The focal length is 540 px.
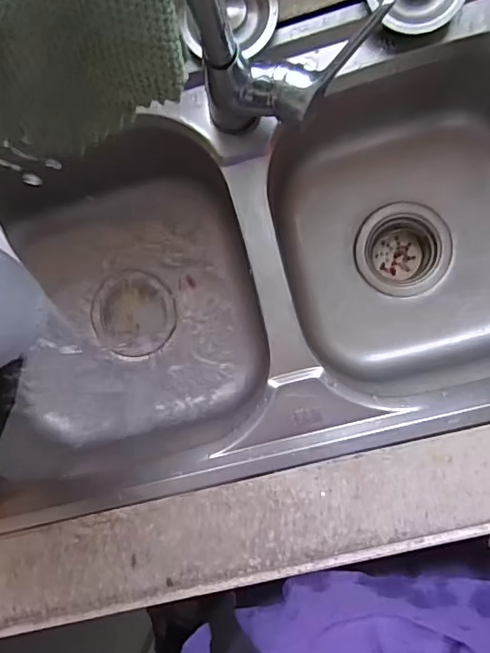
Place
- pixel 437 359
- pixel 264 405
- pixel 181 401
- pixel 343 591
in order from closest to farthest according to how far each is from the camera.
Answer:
1. pixel 343 591
2. pixel 264 405
3. pixel 437 359
4. pixel 181 401

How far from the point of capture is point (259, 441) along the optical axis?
0.50 meters

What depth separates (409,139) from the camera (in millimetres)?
623

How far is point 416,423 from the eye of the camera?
1.578 ft

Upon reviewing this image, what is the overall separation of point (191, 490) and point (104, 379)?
0.24 metres

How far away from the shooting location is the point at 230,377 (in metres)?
0.67

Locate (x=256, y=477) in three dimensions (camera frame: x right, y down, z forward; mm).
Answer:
(10, 136, 487)

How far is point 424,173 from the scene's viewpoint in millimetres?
634

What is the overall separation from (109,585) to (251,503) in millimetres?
154

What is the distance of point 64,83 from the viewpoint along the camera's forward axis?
25.4 cm

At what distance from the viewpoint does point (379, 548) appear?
0.48 metres

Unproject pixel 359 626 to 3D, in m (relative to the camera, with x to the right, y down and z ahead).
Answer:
(0.075, 0.198, 0.355)

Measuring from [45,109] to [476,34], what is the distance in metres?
0.40

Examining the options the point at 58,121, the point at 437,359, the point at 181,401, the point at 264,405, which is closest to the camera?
the point at 58,121

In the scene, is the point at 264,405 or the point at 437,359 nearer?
the point at 264,405

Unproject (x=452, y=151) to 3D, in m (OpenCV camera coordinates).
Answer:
(0.231, -0.194, 0.621)

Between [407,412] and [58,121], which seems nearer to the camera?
[58,121]

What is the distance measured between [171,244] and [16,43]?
462 millimetres

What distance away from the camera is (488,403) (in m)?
0.48

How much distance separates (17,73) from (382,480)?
16.07 inches

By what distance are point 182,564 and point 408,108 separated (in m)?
0.53

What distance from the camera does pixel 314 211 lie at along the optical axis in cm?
63.2
